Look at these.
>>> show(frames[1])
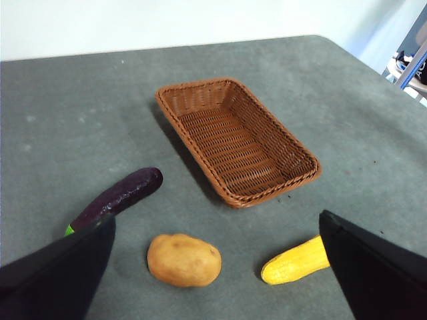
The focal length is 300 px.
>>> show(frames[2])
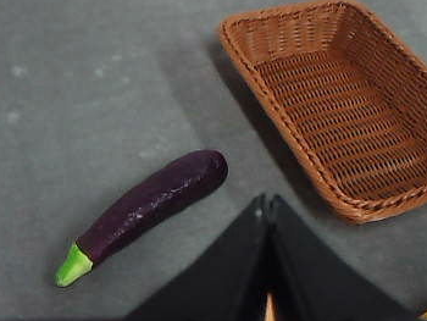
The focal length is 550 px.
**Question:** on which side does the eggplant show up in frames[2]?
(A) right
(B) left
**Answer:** B

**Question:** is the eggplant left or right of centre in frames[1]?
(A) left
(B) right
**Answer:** A

